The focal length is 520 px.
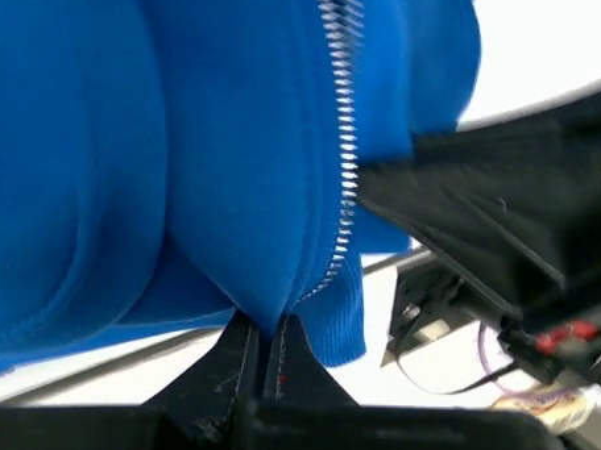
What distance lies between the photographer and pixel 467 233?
0.592 ft

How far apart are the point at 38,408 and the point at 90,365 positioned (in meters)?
0.306

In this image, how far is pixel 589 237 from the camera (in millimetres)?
163

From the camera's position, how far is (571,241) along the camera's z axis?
0.168 metres

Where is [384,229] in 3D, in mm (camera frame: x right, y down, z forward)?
(32, 2, 197)

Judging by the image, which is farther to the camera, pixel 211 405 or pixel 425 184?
pixel 425 184

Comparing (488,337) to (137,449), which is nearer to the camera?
(137,449)

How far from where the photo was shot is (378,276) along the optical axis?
16.92 inches

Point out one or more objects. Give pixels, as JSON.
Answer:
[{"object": "silver zipper teeth", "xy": [347, 166]}]

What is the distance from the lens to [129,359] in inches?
12.68

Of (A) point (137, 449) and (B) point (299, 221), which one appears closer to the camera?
(A) point (137, 449)

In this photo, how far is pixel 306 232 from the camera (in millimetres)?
121

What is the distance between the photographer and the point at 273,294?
0.410 feet

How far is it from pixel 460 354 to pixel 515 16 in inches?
13.99

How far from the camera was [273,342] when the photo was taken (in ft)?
0.371

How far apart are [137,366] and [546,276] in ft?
0.823

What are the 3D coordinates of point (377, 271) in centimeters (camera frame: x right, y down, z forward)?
(6.3, 3.9, 42.6)

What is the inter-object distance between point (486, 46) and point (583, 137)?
26.9cm
